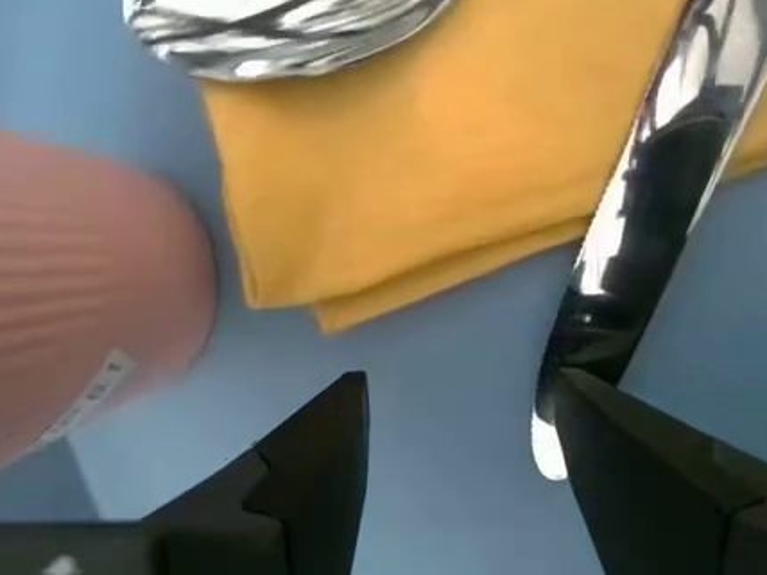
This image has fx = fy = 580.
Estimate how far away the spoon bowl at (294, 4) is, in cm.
10.2
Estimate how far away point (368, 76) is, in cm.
10.2
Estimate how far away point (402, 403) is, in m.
0.121
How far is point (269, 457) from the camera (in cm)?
7.2
